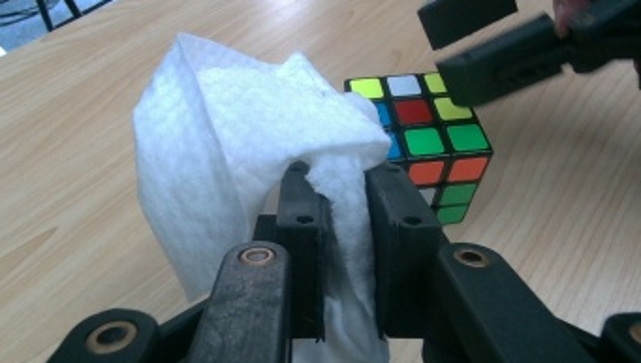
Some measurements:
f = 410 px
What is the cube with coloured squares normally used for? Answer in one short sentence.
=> It is a puzzle that people solve by turning its sides to match the colours.
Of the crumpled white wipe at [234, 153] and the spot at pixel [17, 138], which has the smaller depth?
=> the crumpled white wipe at [234, 153]
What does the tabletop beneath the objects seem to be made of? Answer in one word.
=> Wood
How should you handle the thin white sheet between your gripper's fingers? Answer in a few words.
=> Gently, without tearing it.
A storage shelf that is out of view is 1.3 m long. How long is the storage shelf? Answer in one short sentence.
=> The storage shelf is 1.3 m long.
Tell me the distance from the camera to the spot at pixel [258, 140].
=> 91 mm
